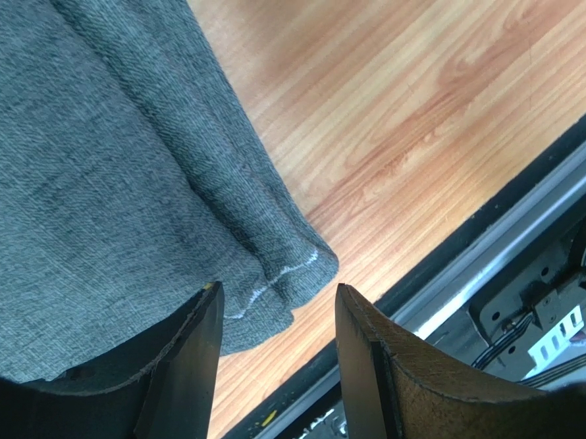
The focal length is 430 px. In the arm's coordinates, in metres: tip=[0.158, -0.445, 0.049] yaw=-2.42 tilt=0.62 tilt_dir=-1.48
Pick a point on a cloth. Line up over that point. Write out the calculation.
Cloth: at (72, 191)
Going straight down, the gripper lands at: (251, 262)
Gap right in the image: about -0.062 m
Gap up in the image: about 0.034 m
Image right, in the arm's axes = (cos(yaw), sin(yaw)) = (cos(-2.42), sin(-2.42)) = (-0.751, -0.661)
Image up, in the arm's axes = (-sin(yaw), cos(yaw)) = (0.661, -0.751)
Move = gap right * image right + gap up * image up = -0.062 * (-0.751, -0.661) + 0.034 * (0.661, -0.751) = (0.069, 0.015) m
Goal = tip + move = (0.158, -0.445) + (0.069, 0.015) = (0.227, -0.430) m
Length of the move = sqrt(0.069^2 + 0.015^2) = 0.071 m
Already lined up (within 0.02 m)? 0.071 >= 0.02, so no
